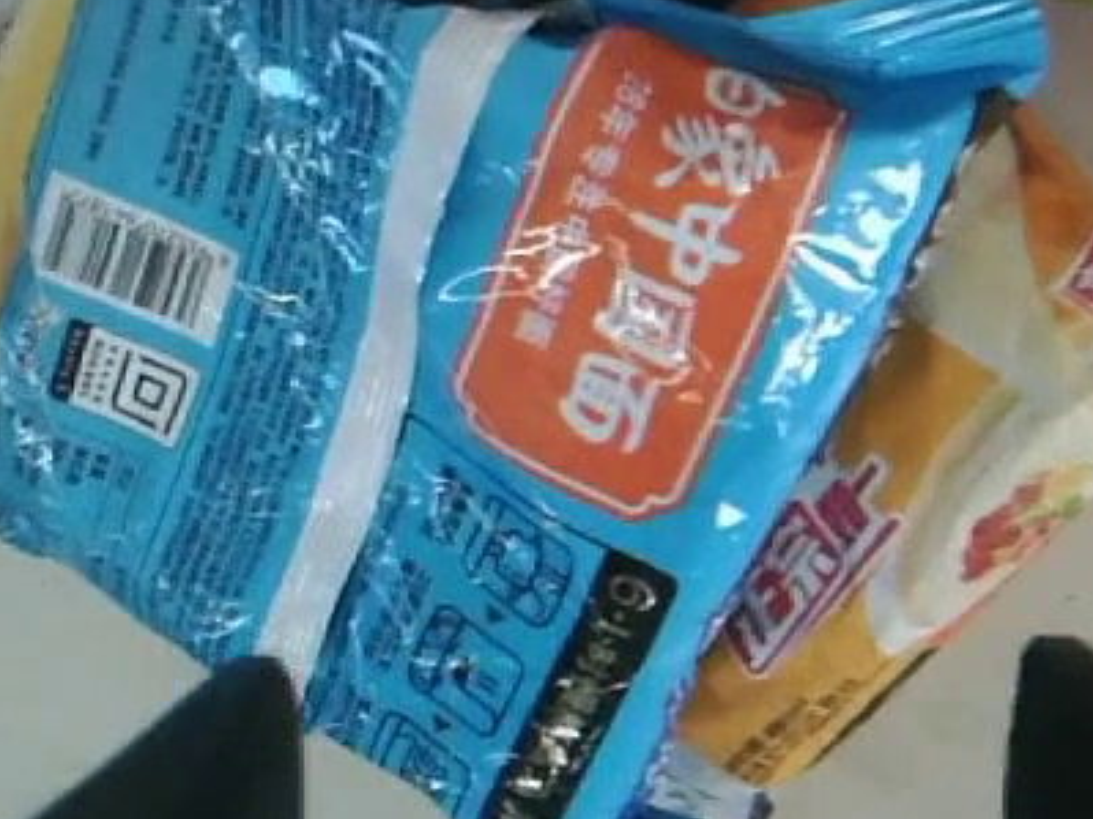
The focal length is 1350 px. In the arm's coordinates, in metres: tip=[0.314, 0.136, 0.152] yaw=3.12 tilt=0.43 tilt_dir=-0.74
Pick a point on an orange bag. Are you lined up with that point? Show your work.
Orange bag: at (1012, 469)
Going straight down, the gripper lands at: (825, 557)
Offset right in the picture ≈ 0.027 m
Offset up in the picture ≈ 0.016 m
Picture right, in the arm's axes = (cos(yaw), sin(yaw)) = (cos(3.12), sin(3.12)) = (-1.000, 0.022)
Picture up, in the arm's axes = (-sin(yaw), cos(yaw)) = (-0.022, -1.000)
Move = offset right × picture right + offset up × picture up = 0.027 × (-1.000, 0.022) + 0.016 × (-0.022, -1.000) = (-0.027, -0.015) m
Target = tip + move = (0.314, 0.136) + (-0.027, -0.015) = (0.287, 0.121) m
Length of the move = √((-0.027)² + (-0.015)²) = 0.031 m
Lined up (within 0.02 m)? 0.031 ≥ 0.02, so no
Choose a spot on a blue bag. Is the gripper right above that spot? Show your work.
Blue bag: at (439, 357)
Going straight down, the gripper lands at: (825, 557)
Offset right in the picture ≈ -0.053 m
Offset up in the picture ≈ 0.029 m
Picture right, in the arm's axes = (cos(yaw), sin(yaw)) = (cos(3.12), sin(3.12)) = (-1.000, 0.022)
Picture up, in the arm's axes = (-sin(yaw), cos(yaw)) = (-0.022, -1.000)
Move = offset right × picture right + offset up × picture up = -0.053 × (-1.000, 0.022) + 0.029 × (-0.022, -1.000) = (0.052, -0.030) m
Target = tip + move = (0.314, 0.136) + (0.052, -0.030) = (0.366, 0.106) m
Length of the move = √(0.052² + (-0.030)²) = 0.060 m
Lined up (within 0.02 m)? 0.060 ≥ 0.02, so no
